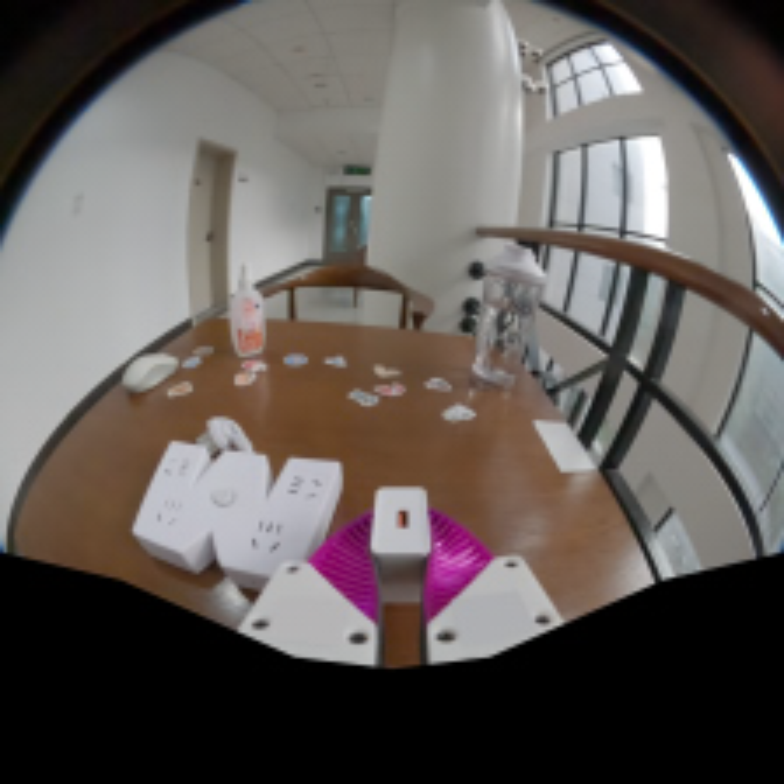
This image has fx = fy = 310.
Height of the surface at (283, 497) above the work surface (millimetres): 32
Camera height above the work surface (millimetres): 198
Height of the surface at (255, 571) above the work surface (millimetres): 31
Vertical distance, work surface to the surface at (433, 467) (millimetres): 0
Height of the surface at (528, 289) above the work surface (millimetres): 159
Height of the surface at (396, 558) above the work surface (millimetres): 90
